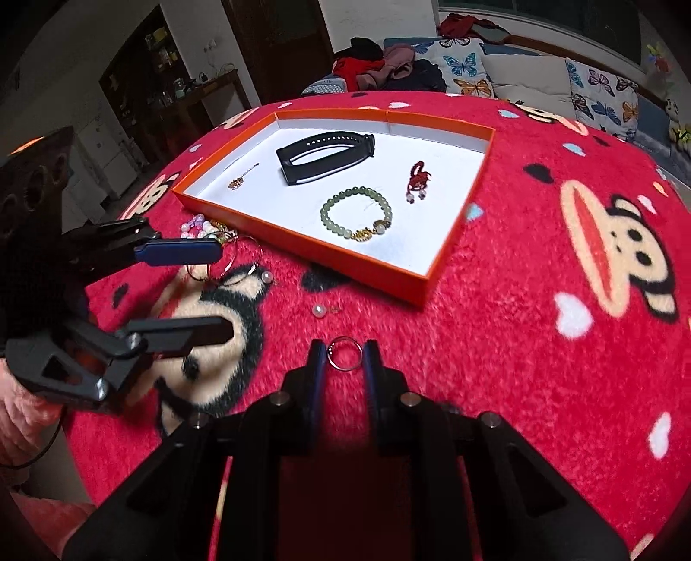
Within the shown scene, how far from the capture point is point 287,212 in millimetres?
212

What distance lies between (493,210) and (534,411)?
0.144 metres

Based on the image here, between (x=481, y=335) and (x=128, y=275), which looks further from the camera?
(x=128, y=275)

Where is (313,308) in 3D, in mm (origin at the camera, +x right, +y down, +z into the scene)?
(-19, 16, 155)

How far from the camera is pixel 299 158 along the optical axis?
265mm

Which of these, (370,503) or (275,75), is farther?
(275,75)

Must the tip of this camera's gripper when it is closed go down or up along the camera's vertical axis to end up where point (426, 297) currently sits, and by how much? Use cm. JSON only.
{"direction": "up", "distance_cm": 2.8}

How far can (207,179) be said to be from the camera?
0.934 feet

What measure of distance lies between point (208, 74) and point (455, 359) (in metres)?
2.989

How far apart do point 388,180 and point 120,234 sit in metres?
0.214

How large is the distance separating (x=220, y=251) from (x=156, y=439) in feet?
0.454

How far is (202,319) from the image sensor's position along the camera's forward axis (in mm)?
108

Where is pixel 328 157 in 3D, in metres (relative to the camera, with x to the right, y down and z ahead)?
(-0.016, -0.110, 0.217)

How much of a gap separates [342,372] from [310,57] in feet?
8.029

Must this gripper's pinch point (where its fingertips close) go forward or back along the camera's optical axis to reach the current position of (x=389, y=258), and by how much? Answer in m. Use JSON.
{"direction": "forward", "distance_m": 0.033}

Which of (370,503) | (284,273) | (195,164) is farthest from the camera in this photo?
(195,164)

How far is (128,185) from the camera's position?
9.763ft

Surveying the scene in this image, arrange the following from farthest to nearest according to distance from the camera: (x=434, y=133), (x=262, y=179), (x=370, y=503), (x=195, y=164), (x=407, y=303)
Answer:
(x=195, y=164), (x=262, y=179), (x=434, y=133), (x=407, y=303), (x=370, y=503)

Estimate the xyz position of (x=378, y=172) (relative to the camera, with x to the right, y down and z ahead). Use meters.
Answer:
(0.028, -0.096, 0.219)

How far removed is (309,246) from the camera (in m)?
0.152

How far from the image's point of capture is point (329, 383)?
12.7cm

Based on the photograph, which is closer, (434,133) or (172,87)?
(434,133)

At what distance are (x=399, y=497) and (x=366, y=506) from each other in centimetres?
1.5

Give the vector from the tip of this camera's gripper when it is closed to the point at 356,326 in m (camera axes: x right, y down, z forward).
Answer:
(0.004, -0.012, 0.015)

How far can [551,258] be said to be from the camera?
0.461 feet

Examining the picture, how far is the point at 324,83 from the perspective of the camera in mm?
1062

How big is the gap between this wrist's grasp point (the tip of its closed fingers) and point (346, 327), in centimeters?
2.0
